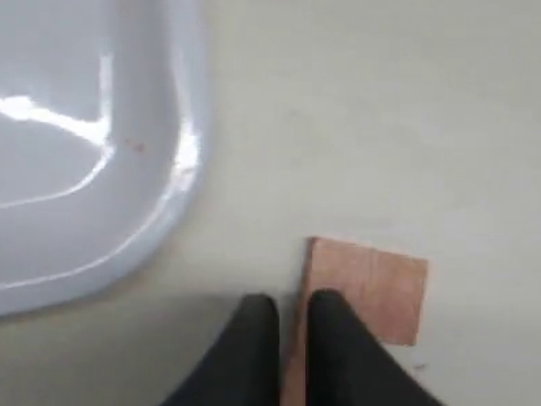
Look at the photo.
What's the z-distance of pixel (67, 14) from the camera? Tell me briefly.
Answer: Depth: 142mm.
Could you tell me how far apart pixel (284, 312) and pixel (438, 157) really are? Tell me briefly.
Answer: Just about 49mm.
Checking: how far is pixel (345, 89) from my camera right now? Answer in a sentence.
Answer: Its depth is about 150mm.
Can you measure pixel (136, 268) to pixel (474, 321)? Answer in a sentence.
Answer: I'd say 76mm.
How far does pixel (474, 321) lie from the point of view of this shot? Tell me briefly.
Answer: Roughly 153mm.
